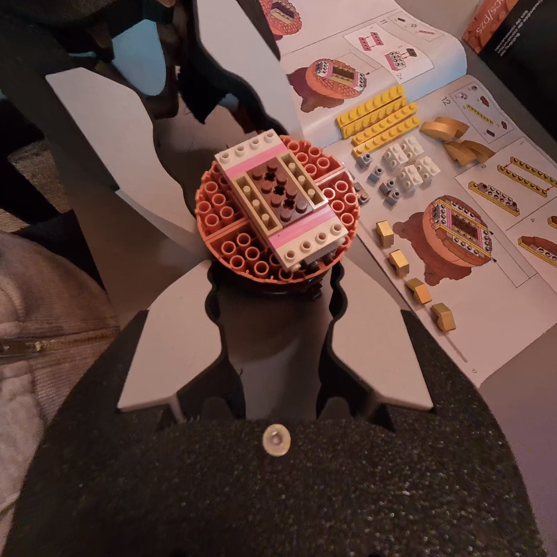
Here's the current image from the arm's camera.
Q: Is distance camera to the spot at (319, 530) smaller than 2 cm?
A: No
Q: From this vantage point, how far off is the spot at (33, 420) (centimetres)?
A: I'd say 10.6 cm.
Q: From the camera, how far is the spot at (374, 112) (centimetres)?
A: Around 18.8 cm.
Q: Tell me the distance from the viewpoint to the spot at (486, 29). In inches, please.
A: Its depth is about 8.0 in.
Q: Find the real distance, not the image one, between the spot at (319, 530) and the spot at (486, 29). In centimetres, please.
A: Estimated: 35.2 cm.
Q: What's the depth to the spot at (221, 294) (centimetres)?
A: The camera is 15.8 cm from the spot at (221, 294).
